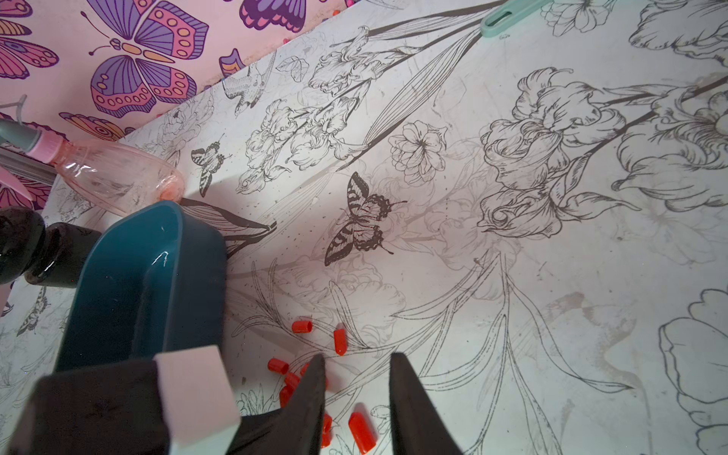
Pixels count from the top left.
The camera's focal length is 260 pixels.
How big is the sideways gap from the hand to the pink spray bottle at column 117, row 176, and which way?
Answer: 297mm left
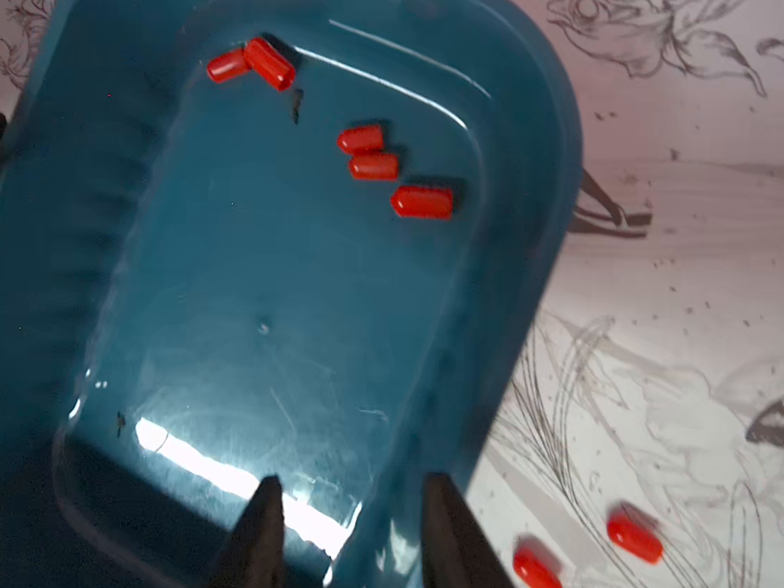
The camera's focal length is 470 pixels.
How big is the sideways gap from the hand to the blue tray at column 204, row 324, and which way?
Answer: 66mm left
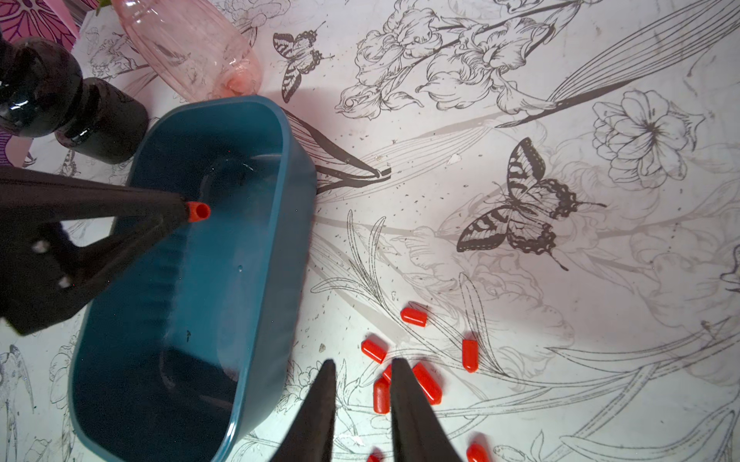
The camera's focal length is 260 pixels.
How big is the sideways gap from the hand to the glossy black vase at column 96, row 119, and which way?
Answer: 313mm left
